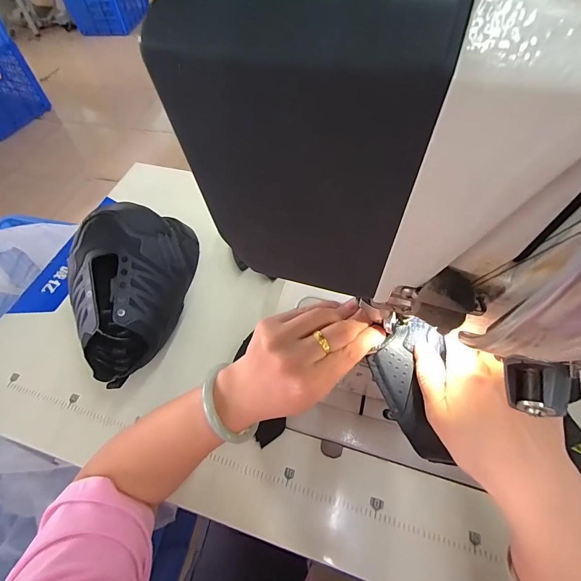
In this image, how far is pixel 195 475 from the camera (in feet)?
1.31

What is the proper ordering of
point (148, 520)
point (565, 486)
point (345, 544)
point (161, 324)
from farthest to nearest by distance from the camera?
point (161, 324) > point (345, 544) > point (148, 520) > point (565, 486)

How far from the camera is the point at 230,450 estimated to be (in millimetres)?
412

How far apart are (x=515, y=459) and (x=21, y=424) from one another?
552 millimetres

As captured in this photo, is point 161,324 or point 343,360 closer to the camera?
point 343,360

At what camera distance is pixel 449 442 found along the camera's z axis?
239mm

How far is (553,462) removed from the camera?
215mm

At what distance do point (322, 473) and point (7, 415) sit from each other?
421 millimetres

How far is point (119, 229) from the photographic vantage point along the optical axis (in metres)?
0.44

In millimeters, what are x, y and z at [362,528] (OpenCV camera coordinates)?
(76, 253, 373)

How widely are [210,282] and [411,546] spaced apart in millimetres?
419

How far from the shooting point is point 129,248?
439mm

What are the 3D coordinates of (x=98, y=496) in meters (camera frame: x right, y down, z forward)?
(-0.165, 0.175, 0.293)

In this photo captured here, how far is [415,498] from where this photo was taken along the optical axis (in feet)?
1.26

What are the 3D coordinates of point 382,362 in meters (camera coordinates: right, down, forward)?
(0.073, 0.057, 0.276)

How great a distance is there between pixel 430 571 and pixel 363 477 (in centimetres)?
9.8

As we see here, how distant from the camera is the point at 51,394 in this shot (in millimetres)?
459

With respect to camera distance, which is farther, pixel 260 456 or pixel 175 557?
pixel 175 557

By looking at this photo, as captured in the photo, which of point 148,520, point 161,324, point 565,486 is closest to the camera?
point 565,486

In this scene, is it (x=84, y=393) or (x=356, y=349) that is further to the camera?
(x=84, y=393)

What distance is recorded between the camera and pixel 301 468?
0.40 metres

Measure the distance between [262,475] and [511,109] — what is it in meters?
0.42

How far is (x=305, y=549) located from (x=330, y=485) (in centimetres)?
6.6
